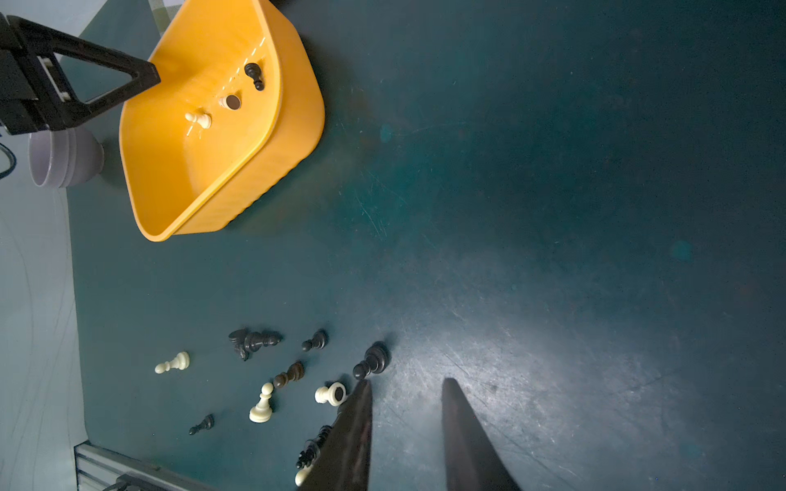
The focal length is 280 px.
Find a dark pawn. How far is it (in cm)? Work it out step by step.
Pixel: (378, 359)
Edges: (356, 379), (386, 348)
Size in pixels = sqrt((386 - 356)^2 + (379 - 348)^2) = 43 px
True size: about 3.4 cm
Depth = focal length * true size / size in pixels = 280 * 3.4 / 43 = 22.1 cm
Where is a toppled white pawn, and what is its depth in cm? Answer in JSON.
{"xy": [181, 362], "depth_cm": 37.1}
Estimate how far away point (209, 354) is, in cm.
35.5
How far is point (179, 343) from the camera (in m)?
0.39
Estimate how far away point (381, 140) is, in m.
0.24
